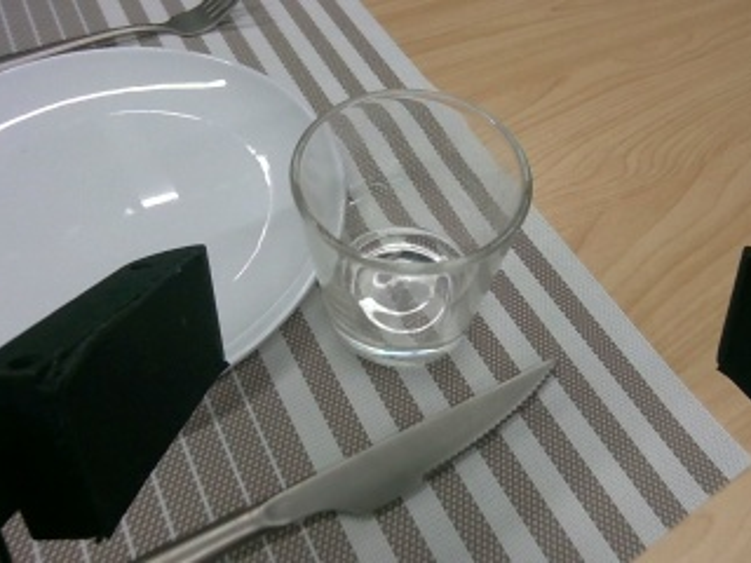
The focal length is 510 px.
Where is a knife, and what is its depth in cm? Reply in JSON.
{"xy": [386, 472], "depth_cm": 18.5}
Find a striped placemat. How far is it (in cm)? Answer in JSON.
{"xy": [613, 456], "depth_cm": 20.2}
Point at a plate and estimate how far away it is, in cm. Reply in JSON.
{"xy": [118, 146], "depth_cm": 25.0}
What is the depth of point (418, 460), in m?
0.189
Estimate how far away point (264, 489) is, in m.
0.182
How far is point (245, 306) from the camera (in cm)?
20.9
